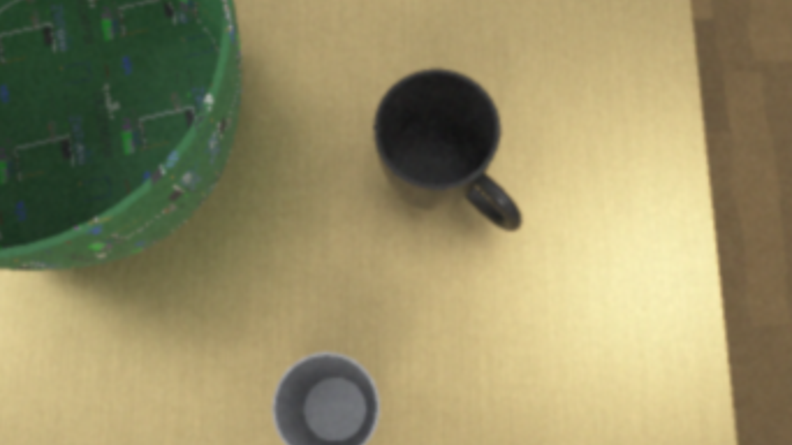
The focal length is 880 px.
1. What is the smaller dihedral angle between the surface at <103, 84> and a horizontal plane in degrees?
roughly 0 degrees
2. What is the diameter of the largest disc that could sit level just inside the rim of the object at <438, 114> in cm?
roughly 6.6 centimetres
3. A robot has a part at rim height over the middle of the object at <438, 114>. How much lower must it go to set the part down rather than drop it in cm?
roughly 6.7 centimetres
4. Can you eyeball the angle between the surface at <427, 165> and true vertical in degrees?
roughly 90 degrees
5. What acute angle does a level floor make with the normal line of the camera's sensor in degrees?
roughly 77 degrees
